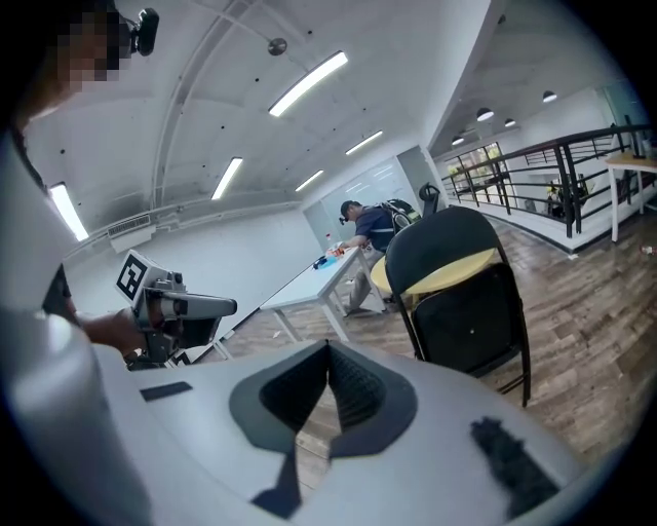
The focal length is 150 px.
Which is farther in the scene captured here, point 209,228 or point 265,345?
point 209,228

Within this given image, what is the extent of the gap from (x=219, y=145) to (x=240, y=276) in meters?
3.18

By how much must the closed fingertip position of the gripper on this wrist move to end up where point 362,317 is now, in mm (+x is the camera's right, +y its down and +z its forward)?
(354, 544, 1551)

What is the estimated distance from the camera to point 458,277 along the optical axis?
39.7 centimetres

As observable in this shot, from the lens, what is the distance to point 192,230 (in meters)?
3.06

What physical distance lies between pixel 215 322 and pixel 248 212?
5139 mm

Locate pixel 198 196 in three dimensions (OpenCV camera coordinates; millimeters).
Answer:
(-3493, -1784, 3104)

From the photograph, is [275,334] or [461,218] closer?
[461,218]

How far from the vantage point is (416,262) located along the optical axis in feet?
1.63

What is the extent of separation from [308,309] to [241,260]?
2696 mm

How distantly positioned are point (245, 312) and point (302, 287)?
137.00 inches

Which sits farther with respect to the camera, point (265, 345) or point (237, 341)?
point (237, 341)

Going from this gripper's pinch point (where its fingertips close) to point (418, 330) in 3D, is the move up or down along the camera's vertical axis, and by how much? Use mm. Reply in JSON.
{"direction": "down", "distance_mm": 171}

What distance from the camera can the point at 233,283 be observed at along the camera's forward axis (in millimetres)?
3614

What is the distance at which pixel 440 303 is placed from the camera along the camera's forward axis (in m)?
0.44

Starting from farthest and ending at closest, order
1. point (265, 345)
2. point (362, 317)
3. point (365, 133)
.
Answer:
1. point (365, 133)
2. point (265, 345)
3. point (362, 317)

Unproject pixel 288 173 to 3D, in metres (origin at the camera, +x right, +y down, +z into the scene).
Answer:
(-1.536, -3.280, 4.940)

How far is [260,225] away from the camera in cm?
478.5

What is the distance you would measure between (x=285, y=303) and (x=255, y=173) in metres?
4.61

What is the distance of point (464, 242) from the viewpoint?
44.2 centimetres

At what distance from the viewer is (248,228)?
4.43 m

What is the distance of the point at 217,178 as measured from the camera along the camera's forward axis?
10.038 feet

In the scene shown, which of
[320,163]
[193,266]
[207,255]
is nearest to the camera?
[193,266]

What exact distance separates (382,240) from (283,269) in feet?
13.75

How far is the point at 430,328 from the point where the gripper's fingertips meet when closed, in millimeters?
516

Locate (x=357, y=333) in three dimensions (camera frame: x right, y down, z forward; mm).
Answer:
(260, 692, 1467)

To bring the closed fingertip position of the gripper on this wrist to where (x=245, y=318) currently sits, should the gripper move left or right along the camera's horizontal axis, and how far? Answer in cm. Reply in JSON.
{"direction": "left", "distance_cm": 221.9}
